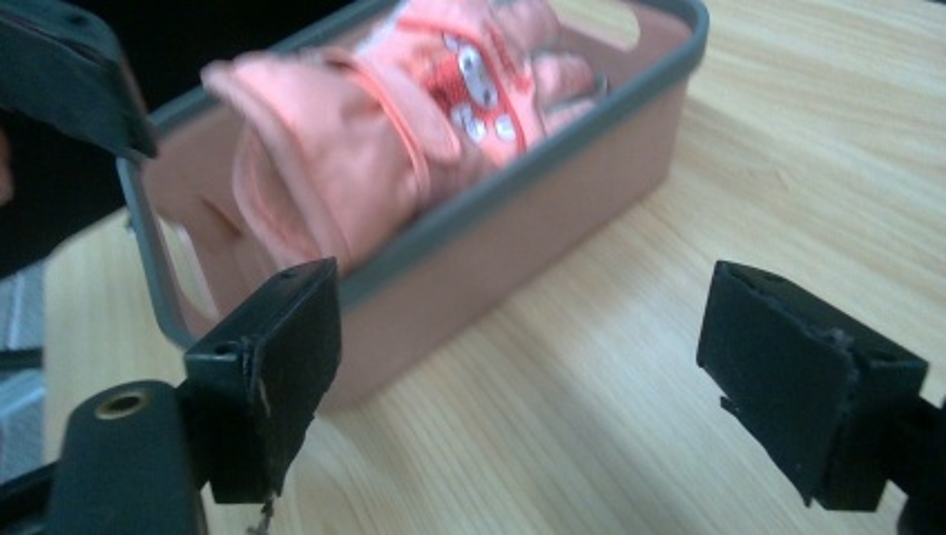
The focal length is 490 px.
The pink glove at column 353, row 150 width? Just about 7.6 cm.
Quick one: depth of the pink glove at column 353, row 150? About 16.0 cm.
